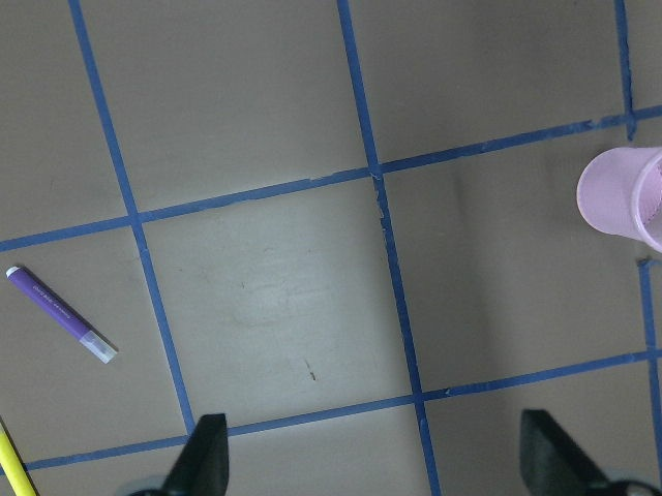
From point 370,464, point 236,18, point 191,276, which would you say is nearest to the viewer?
point 236,18

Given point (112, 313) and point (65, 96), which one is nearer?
point (65, 96)

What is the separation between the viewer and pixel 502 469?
0.51m

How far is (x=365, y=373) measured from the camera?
49.6 cm

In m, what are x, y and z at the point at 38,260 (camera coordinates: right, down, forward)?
(-0.297, 0.011, 0.482)

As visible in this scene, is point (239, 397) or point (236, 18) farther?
point (239, 397)

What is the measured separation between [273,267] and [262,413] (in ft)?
0.52

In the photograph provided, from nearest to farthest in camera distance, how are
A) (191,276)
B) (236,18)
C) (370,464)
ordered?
(236,18), (191,276), (370,464)

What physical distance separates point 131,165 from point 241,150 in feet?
0.35

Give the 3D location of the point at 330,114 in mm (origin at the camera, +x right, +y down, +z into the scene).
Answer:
(-3, -128, 452)

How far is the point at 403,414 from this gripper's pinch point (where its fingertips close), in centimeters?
36.7

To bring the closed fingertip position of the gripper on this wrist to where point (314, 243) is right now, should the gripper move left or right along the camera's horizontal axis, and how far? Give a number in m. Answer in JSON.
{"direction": "left", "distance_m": 0.031}

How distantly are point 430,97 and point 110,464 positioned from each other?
0.51 meters

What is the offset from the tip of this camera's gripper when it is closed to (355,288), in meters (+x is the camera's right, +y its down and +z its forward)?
(0.009, -0.018, 0.320)

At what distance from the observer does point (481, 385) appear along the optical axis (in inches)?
19.52

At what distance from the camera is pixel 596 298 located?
0.48 meters

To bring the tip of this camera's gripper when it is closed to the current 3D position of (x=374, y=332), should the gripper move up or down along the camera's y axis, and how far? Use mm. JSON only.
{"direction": "down", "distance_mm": 26}

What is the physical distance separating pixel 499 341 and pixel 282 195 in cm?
26.2

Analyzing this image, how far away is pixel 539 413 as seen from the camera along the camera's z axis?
13.9cm

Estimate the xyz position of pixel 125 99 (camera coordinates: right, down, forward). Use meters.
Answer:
(-0.197, -0.142, 0.453)

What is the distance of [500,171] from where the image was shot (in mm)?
457

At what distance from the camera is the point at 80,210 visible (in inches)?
18.59

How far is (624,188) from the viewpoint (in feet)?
1.24

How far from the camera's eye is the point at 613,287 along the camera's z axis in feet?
1.56

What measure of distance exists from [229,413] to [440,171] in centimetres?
33.0

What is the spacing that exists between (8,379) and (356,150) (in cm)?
43.5
